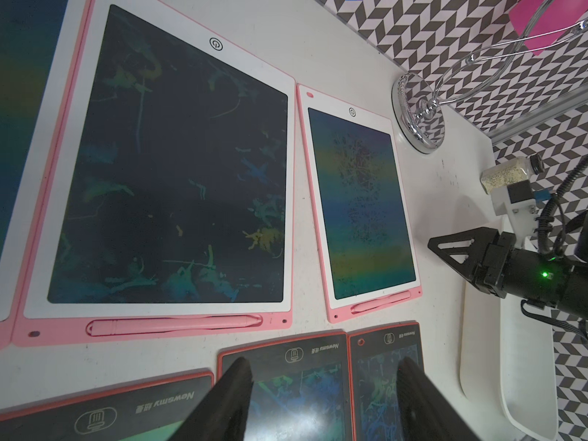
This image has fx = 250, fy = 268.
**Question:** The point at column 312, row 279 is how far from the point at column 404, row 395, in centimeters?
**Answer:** 20.6 cm

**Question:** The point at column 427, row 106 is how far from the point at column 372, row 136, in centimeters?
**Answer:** 18.0 cm

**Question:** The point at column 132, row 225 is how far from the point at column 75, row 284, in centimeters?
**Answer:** 5.2 cm

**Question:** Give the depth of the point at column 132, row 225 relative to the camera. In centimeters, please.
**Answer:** 20.5 cm

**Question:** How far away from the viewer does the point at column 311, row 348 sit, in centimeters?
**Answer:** 26.0 cm

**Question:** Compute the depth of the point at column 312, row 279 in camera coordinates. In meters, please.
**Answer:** 0.283 m

